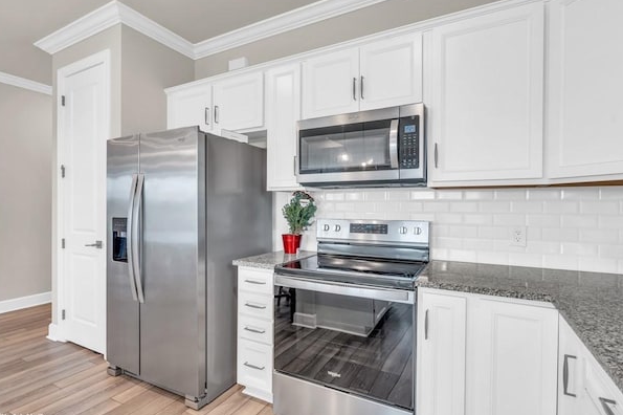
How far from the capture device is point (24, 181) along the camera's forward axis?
408 cm

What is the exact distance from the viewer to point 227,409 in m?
2.04

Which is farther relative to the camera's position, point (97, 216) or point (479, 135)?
point (97, 216)

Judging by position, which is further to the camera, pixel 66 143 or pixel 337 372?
pixel 66 143

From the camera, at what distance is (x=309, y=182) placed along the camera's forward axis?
86.1 inches

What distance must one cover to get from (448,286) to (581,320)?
1.59ft

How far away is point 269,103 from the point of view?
2.39 meters

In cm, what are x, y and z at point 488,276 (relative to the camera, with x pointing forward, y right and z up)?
(167, 88, -34)

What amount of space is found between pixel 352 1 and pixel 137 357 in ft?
9.66

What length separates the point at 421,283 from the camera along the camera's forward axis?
155cm

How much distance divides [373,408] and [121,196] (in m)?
2.08

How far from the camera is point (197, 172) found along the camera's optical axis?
2.00m

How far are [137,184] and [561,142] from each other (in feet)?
7.96

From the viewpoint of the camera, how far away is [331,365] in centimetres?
181

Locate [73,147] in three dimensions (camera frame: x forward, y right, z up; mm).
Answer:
(2950, -2116, 535)

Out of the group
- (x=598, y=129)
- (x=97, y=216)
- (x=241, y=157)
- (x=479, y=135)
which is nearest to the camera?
(x=598, y=129)

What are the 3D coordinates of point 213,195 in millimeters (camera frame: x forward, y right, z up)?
(2103, -622, 76)

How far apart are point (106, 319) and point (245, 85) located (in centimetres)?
205

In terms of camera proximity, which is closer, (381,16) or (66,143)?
(381,16)

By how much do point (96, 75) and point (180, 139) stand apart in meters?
1.41

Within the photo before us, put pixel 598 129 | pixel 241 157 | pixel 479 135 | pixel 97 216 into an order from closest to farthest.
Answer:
1. pixel 598 129
2. pixel 479 135
3. pixel 241 157
4. pixel 97 216

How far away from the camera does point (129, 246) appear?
86.5 inches

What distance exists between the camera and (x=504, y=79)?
1.72 meters
